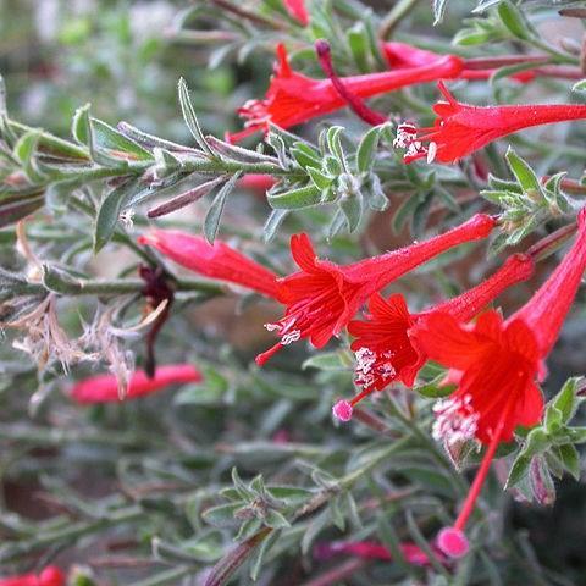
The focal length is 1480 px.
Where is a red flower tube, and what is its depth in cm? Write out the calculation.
Pixel: (349, 285)
Edges: (266, 326), (493, 219)
Span in the image = √((493 - 266)² + (326 - 219)²) = 251 px
Real span ≈ 3.1 cm
Depth = focal length · real span / span in the image = 1480 · 3.1 / 251 = 18.3 cm
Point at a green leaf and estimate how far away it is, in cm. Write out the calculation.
Pixel: (192, 117)
Edges: (180, 79), (210, 155)
Span in the image = √((210 - 180)² + (155 - 79)²) = 82 px
Real span ≈ 1.0 cm
Depth = focal length · real span / span in the image = 1480 · 1.0 / 82 = 18.0 cm
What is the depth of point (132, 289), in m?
0.213
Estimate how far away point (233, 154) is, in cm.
18.4
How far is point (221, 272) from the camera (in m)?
0.214
